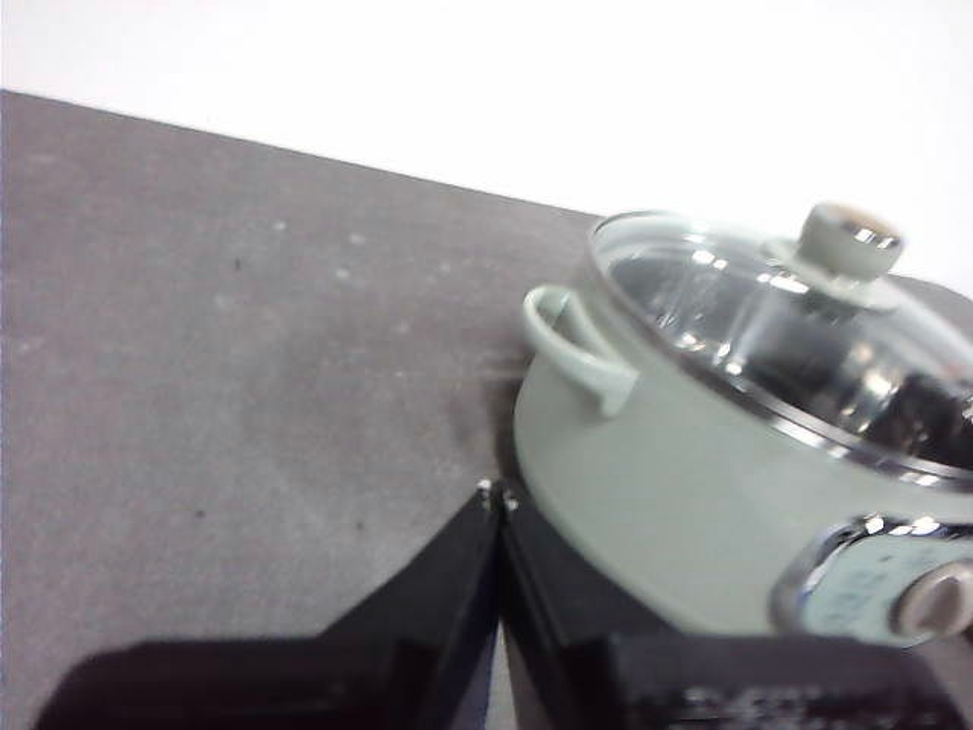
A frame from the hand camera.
<question>Robot self-check: advance 300 mm in gripper direction; still short of the pot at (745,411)?
A. No B. Yes</question>
<answer>A</answer>
<question>how far sideways is the pot from the tool tip
A. right: 95 mm B. left: 95 mm</question>
<answer>A</answer>
